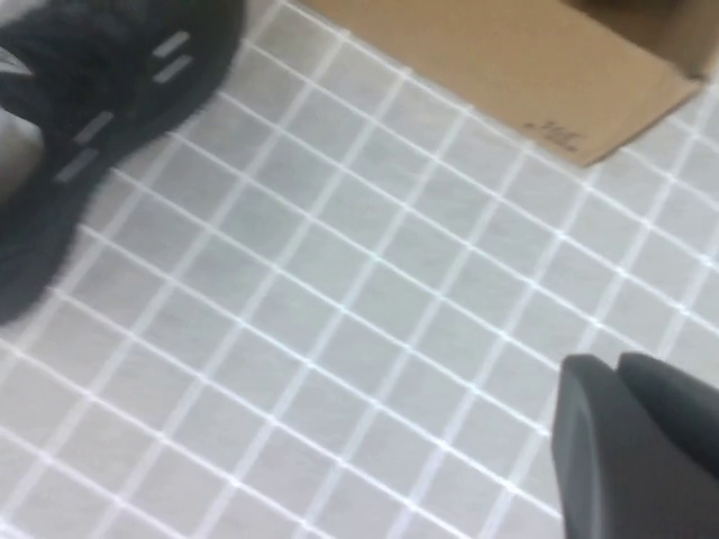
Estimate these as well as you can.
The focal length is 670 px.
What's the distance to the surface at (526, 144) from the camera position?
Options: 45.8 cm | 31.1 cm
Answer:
45.8 cm
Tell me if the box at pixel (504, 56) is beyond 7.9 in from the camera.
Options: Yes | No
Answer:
Yes
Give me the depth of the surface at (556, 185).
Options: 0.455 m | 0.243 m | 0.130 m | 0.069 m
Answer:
0.455 m
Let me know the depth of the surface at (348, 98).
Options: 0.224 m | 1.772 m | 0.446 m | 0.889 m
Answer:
0.446 m
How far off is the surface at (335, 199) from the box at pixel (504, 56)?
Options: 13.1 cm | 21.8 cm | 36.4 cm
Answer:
13.1 cm
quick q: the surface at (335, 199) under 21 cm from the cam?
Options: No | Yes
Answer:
No
